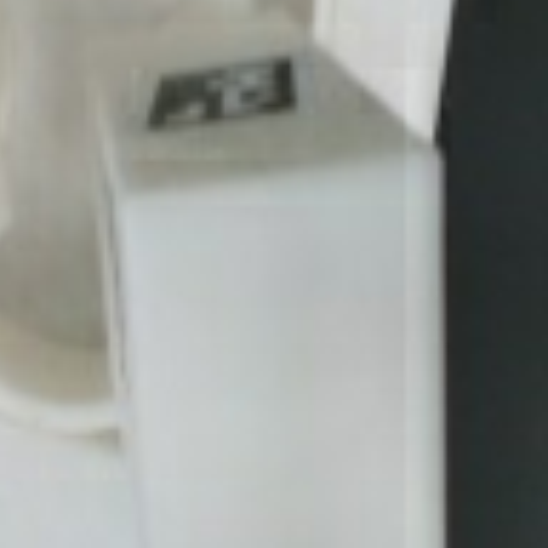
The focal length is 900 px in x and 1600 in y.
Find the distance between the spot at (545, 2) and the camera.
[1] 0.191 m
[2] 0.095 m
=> [1] 0.191 m
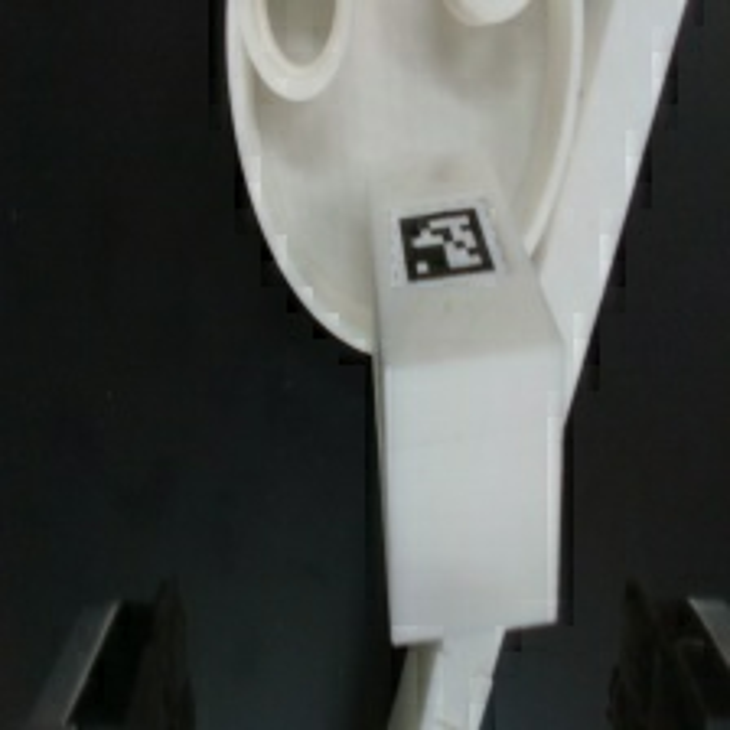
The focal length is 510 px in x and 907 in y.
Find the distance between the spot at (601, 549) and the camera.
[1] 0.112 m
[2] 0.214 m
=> [2] 0.214 m
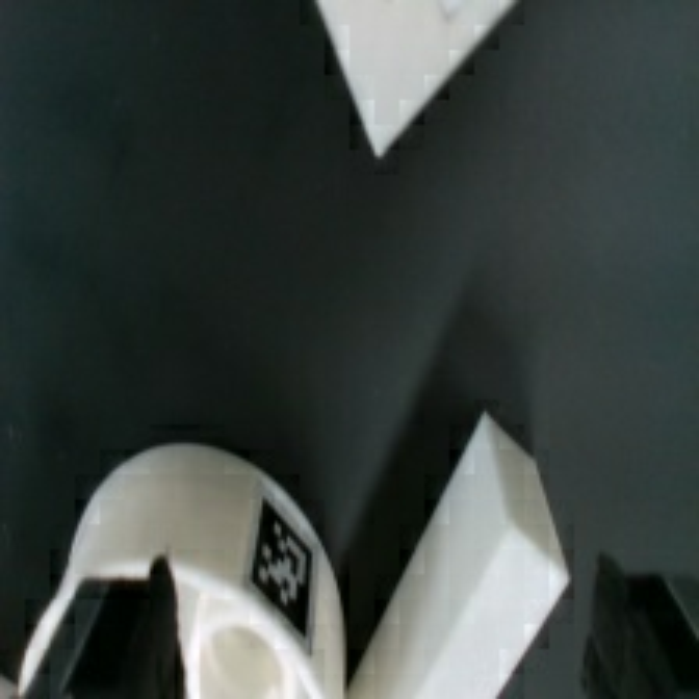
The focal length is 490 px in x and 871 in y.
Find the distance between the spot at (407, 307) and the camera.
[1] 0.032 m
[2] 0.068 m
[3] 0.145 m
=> [3] 0.145 m
